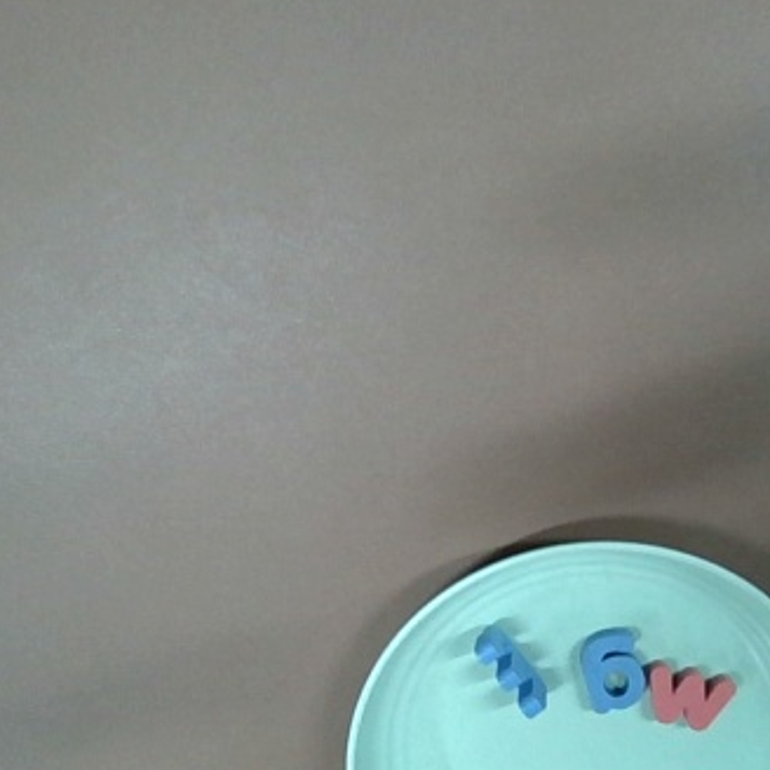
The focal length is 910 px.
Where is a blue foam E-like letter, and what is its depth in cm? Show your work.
Position in the image: (498, 651)
Edges: (482, 631), (543, 709)
Size in pixels = √((543 − 482)² + (709 − 631)²) = 99 px
Physical size ≈ 3.9 cm
Depth = focal length × physical size ÷ size in pixels = 910 × 3.9 ÷ 99 = 35.8 cm
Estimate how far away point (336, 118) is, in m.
0.322
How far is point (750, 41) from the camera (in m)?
0.319
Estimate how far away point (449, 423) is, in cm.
35.2
